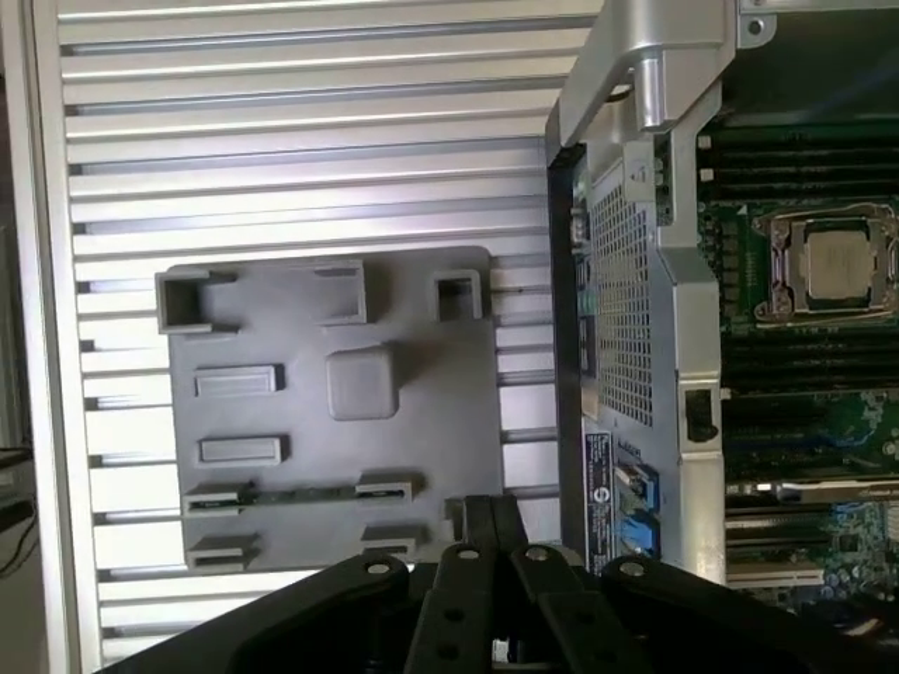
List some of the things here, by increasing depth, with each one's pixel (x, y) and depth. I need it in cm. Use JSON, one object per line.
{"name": "silver CPU processor", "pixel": [825, 264], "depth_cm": 34.9}
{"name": "green motherboard", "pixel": [798, 226], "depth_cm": 35.0}
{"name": "metal computer server", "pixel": [724, 204], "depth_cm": 35.4}
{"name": "gray plastic tray", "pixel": [327, 410], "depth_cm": 36.8}

